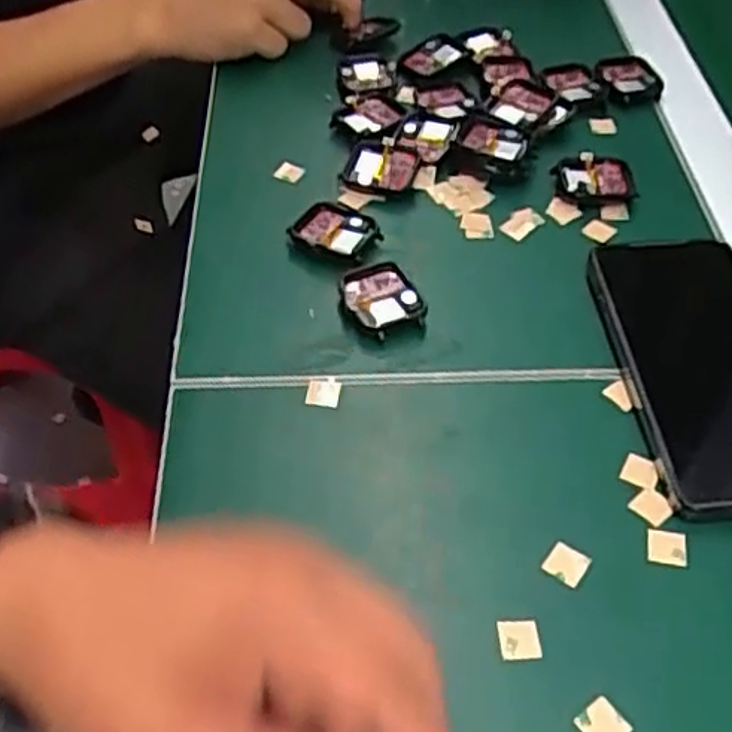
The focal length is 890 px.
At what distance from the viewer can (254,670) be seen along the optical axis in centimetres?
24.6

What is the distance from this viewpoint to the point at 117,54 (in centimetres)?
62.5

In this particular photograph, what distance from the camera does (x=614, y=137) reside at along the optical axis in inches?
22.57

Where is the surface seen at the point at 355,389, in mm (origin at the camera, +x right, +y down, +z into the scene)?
(-5, 12, 435)

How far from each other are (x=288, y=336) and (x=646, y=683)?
227mm

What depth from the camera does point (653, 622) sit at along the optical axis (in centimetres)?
35.7

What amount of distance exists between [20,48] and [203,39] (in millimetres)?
130

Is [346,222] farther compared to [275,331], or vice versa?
[346,222]

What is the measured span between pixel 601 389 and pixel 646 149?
0.21m

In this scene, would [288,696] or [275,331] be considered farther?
[275,331]

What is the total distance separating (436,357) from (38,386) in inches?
40.52

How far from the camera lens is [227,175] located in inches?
21.51

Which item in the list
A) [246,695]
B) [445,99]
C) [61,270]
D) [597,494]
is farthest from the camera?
[61,270]

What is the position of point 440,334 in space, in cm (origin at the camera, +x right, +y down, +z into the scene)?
(3.8, -1.6, 45.9)

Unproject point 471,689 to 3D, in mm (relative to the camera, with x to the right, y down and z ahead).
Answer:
(40, 122, 338)

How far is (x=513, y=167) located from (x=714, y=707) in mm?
318

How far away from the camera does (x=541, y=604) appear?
36.1 cm

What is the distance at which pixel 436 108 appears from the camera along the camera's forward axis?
583 mm

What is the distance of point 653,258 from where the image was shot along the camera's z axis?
0.48 meters

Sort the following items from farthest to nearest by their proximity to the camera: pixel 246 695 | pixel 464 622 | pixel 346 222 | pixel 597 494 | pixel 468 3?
1. pixel 468 3
2. pixel 346 222
3. pixel 597 494
4. pixel 464 622
5. pixel 246 695

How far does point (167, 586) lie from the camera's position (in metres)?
0.26

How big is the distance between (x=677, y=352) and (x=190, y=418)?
0.28m
